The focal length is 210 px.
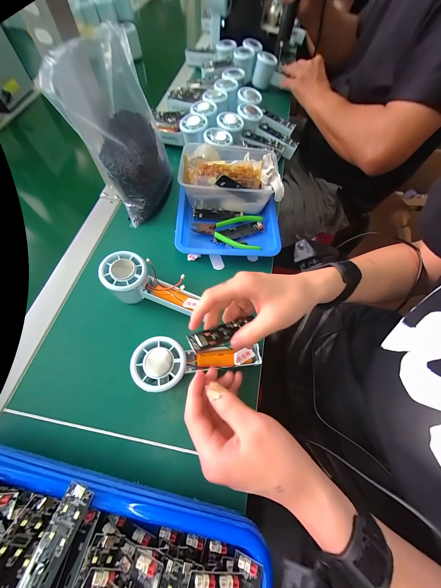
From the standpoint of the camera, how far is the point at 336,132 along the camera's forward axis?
470mm

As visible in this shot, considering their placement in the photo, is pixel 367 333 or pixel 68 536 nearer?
pixel 68 536

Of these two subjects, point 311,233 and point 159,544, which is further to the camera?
point 311,233

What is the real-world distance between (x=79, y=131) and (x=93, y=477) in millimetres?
394

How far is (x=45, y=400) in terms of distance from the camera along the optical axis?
0.871 ft

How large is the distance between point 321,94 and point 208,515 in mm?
795

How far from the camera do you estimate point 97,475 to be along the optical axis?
20.5 centimetres

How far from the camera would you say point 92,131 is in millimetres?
272

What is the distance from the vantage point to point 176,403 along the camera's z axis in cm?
26.5

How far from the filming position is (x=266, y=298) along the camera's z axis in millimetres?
215

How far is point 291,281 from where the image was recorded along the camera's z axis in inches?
8.90

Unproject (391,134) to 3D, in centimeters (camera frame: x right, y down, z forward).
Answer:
(31.5, -29.4, 38.3)

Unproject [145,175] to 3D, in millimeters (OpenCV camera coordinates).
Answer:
(-118, -187, 329)

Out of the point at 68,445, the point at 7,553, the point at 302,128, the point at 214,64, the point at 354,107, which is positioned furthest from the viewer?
the point at 302,128

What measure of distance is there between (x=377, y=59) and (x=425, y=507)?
0.759m

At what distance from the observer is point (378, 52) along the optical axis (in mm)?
449

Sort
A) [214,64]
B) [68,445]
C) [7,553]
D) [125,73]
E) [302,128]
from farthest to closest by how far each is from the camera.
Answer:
[302,128]
[214,64]
[125,73]
[68,445]
[7,553]

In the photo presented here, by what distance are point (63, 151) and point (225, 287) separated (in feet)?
2.239

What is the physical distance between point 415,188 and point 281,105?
1105mm

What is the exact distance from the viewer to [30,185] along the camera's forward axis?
2.002 ft

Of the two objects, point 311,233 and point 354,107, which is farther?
point 311,233

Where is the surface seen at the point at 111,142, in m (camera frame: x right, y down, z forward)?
(-0.150, -0.208, 0.287)

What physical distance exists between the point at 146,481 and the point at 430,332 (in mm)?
327
